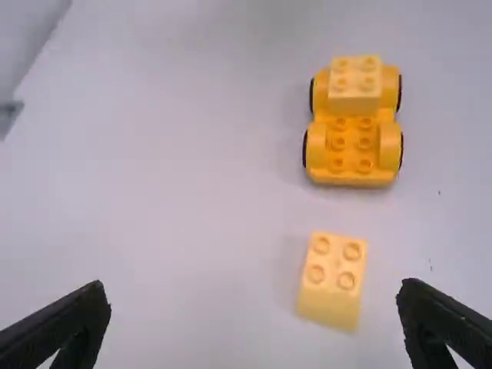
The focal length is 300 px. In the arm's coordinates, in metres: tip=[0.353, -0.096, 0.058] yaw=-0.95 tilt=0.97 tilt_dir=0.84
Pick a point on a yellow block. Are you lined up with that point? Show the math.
Yellow block: at (328, 300)
Spot straight below the gripper: (302, 317)
Offset right in the picture ≈ 0.017 m
Offset up in the picture ≈ 0.007 m
Picture right, in the arm's axes = (cos(yaw), sin(yaw)) = (cos(-0.95), sin(-0.95)) = (0.582, -0.813)
Picture up, in the arm's axes = (-sin(yaw), cos(yaw)) = (0.813, 0.582)
Move = offset right × picture right + offset up × picture up = 0.017 × (0.582, -0.813) + 0.007 × (0.813, 0.582) = (0.016, -0.010) m
Target = tip + move = (0.353, -0.096) + (0.016, -0.010) = (0.369, -0.106) m
Length of the move = √(0.016² + (-0.010)²) = 0.019 m
Lined up (within 0.02 m)? 0.019 < 0.02, so yes
